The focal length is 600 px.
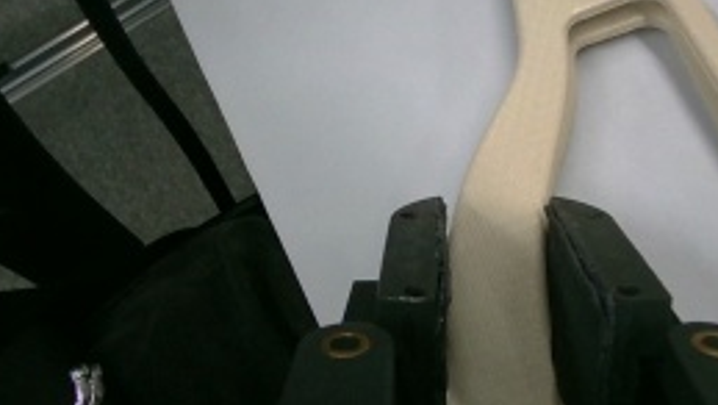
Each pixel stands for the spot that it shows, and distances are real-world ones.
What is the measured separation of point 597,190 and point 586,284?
0.045 metres

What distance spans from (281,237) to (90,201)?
28.1 centimetres

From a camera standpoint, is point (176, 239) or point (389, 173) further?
point (176, 239)

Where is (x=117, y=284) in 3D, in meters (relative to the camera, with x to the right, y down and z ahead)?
(-0.115, 0.040, 0.311)

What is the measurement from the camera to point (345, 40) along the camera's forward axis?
0.151 metres

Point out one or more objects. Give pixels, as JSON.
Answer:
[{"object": "hanger", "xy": [553, 87]}]

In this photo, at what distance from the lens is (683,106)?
0.114m

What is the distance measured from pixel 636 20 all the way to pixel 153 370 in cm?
21.4

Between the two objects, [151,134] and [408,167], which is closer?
[408,167]

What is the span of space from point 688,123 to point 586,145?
0.021 metres

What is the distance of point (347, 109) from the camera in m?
0.142

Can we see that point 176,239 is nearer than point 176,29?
Yes

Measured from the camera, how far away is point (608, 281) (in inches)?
2.74

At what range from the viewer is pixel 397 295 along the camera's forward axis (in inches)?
2.92

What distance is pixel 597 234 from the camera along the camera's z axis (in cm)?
8.1

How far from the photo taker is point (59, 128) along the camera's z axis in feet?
3.862

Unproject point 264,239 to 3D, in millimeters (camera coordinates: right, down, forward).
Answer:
(-40, 17, 276)

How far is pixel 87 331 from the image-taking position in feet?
0.894
